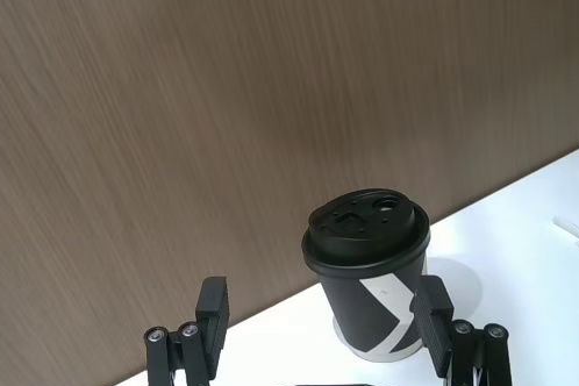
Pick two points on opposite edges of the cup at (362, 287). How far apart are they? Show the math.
Actual size ≈ 12.2 cm
Edge pixels: (357, 355), (370, 188)
Apparent size = √((370 - 357)² + (355 - 188)²) = 168 px
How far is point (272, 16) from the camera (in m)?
0.350
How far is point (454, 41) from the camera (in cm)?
42.7
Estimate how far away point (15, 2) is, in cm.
28.1
